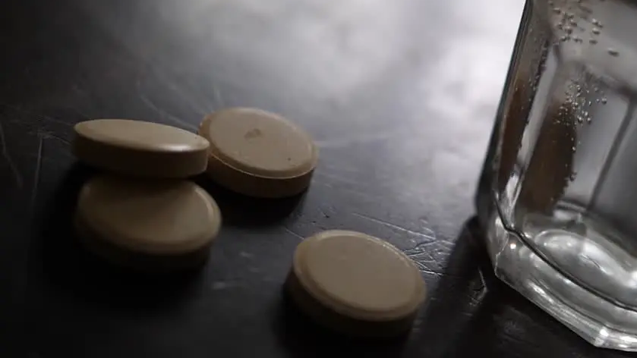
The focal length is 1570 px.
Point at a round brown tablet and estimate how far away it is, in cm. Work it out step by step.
Pixel: (148, 222)
Opposite edges: (76, 212), (218, 230)
Size in the image = √((218 - 76)² + (230 - 212)²) = 143 px
Actual size ≈ 2.1 cm
Depth = focal length × actual size / size in the image = 1570 × 2.1 / 143 = 23.1 cm
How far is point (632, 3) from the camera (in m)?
0.233
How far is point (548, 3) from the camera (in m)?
0.248
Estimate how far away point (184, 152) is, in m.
0.234
